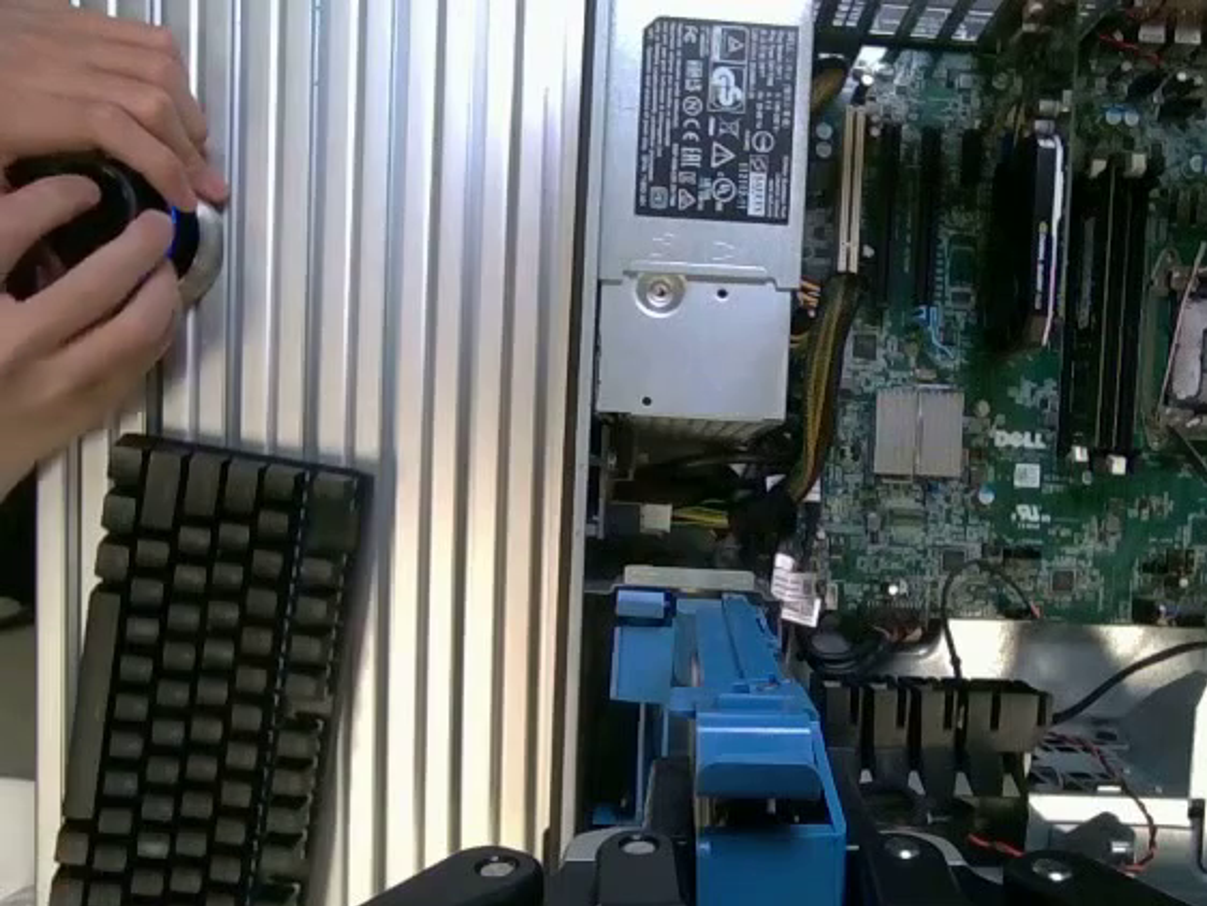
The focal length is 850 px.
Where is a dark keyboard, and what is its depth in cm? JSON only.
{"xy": [196, 709], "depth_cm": 41.4}
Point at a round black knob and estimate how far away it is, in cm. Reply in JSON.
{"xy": [97, 215], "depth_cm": 38.5}
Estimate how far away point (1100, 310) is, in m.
0.403
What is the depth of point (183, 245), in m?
0.410
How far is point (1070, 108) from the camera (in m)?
0.352
